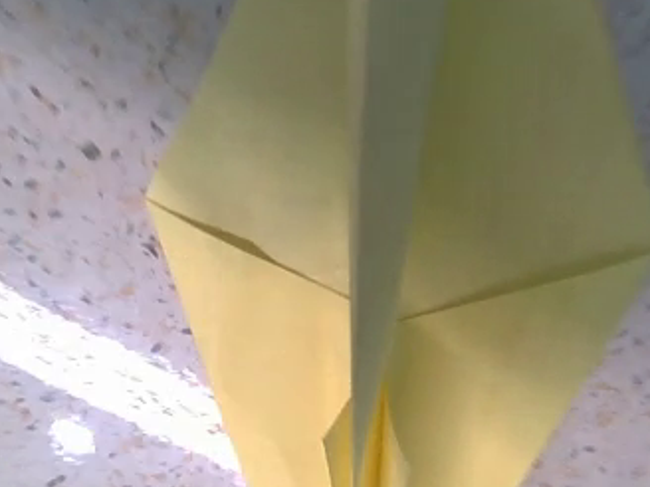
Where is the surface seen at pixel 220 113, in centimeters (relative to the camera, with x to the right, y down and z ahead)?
(-2.2, -2.7, 16.3)

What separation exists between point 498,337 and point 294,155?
2.19 inches

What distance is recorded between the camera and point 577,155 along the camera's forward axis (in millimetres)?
150

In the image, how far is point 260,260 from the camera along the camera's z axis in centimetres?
16.6

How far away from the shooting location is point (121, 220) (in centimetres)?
16.8

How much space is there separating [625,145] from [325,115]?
0.194 ft

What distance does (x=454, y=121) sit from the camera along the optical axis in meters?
0.151

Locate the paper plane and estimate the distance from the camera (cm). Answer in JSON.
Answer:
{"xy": [407, 218], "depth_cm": 15.4}

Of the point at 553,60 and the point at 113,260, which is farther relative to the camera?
the point at 113,260

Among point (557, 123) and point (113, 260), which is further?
point (113, 260)

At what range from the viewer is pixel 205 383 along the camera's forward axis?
17.2 cm

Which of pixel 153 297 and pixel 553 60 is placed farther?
pixel 153 297

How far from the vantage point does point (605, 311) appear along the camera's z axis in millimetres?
153

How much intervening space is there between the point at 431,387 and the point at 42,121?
10.0cm

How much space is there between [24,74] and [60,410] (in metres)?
0.076

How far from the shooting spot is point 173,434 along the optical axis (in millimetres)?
174

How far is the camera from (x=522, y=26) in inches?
5.84

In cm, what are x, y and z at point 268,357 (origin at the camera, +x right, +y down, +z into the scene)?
(-1.2, 2.5, 16.9)
